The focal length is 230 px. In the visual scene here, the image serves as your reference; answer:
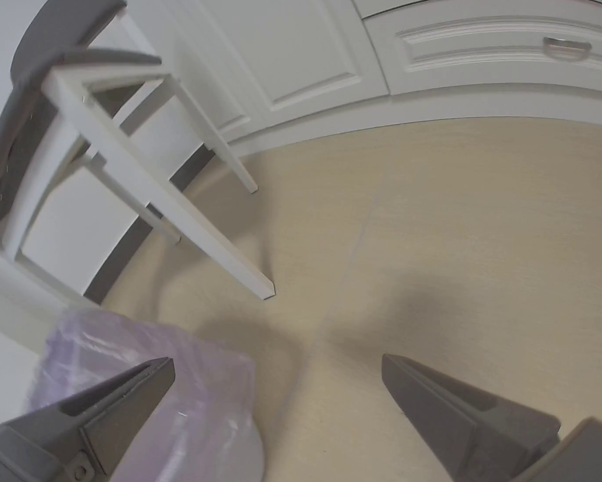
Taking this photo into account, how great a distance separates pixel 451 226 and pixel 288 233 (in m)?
0.292

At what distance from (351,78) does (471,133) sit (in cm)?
29.4

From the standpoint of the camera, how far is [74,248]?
2.229 feet

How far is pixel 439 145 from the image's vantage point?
1.369 ft

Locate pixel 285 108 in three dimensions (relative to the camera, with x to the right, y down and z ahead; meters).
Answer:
(-0.040, -0.395, 0.622)

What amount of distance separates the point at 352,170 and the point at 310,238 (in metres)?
0.194

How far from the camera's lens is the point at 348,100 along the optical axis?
1.727 feet

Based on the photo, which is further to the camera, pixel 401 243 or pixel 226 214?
pixel 226 214

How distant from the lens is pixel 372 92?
0.480 meters

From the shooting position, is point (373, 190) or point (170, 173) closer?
point (373, 190)

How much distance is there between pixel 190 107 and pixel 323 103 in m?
0.341

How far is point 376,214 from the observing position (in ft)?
1.265

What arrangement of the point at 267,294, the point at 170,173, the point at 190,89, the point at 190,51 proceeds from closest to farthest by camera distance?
the point at 267,294 → the point at 190,51 → the point at 190,89 → the point at 170,173

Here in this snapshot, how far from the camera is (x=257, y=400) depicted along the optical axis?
0.271m

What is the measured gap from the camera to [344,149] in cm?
56.9

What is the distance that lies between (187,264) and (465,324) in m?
0.618

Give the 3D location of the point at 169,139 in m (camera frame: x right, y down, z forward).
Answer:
(-0.642, -0.514, 0.965)

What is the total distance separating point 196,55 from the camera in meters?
0.541

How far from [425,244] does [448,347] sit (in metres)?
0.146

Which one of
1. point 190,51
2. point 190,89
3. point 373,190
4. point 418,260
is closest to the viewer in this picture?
point 418,260

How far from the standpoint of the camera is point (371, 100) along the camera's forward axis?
510 mm

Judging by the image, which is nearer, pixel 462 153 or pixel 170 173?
pixel 462 153

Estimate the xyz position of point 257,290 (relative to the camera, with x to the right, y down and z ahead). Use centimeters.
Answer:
(-6.9, 8.0, 35.7)
